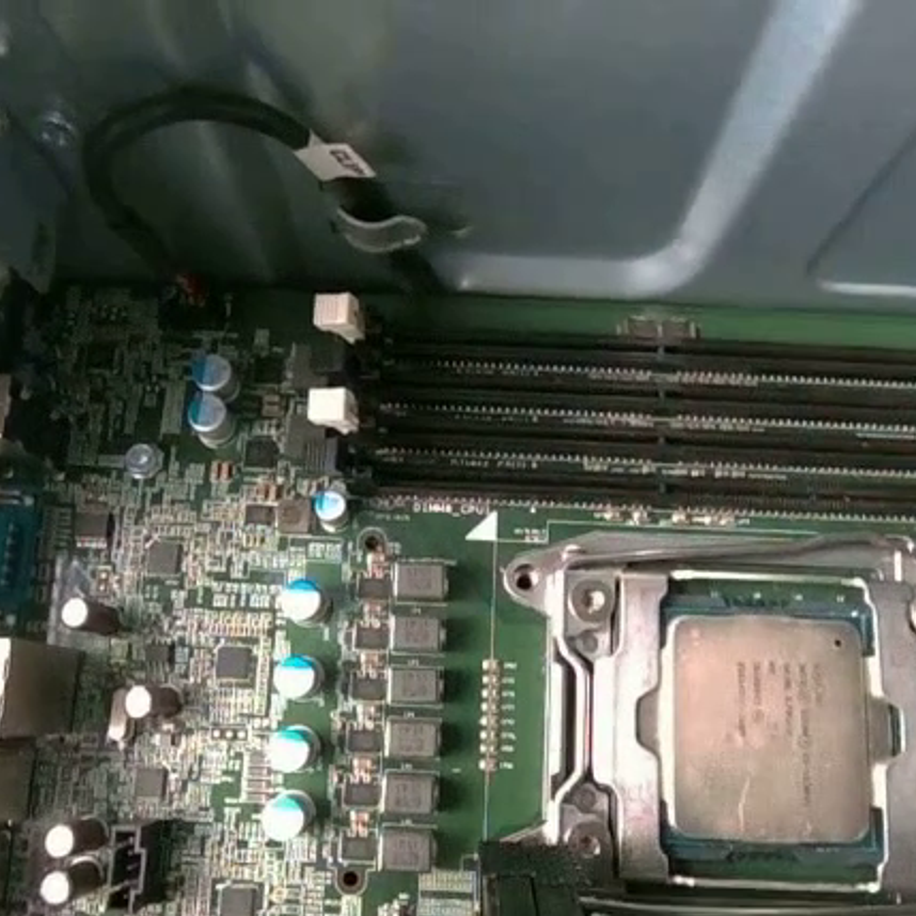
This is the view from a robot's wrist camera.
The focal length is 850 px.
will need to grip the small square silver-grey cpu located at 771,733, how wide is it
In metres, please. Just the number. 0.040
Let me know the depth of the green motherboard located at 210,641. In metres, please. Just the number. 0.172
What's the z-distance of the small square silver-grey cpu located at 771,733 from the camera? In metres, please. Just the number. 0.161
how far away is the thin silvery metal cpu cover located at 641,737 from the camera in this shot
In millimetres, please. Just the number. 162
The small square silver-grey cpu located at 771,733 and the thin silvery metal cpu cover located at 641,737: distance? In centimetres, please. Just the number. 2.5
